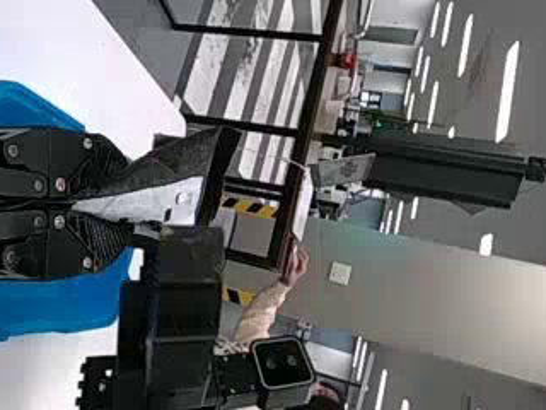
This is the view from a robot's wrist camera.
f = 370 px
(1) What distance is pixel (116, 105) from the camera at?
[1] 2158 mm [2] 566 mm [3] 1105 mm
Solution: 2
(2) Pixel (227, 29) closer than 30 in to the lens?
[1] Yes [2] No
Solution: 2
